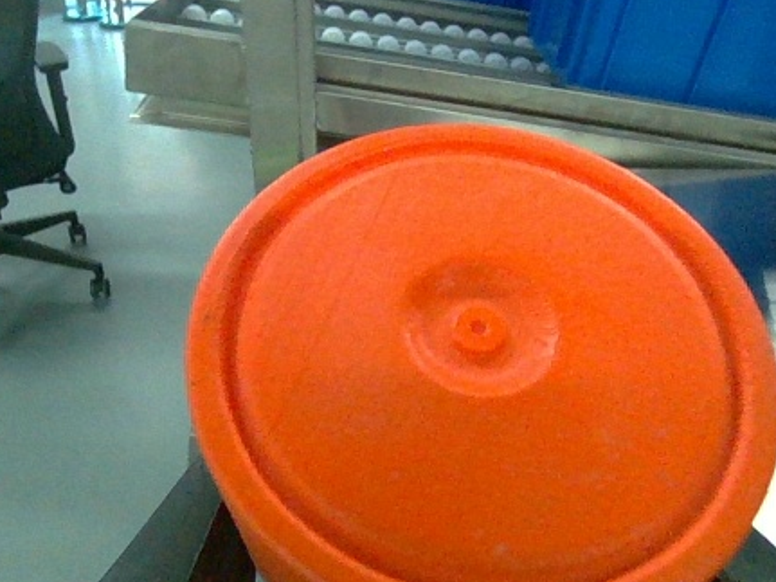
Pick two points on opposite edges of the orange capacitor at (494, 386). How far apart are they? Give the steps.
Physical size ≈ 4.9 cm
Edges: (231, 510), (736, 272)
Size in the image = √((736 − 231)² + (510 − 272)²) = 558 px
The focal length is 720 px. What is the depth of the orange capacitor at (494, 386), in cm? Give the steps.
Depth = focal length × physical size / size in the image = 720 × 4.9 / 558 = 6.3 cm
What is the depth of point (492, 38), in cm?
109.6
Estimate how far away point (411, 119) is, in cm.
72.5
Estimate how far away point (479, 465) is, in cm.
6.0
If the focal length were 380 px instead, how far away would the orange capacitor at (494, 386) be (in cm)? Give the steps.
Depth = focal length × physical size / size in the image = 380 × 4.9 / 558 = 3.3 cm
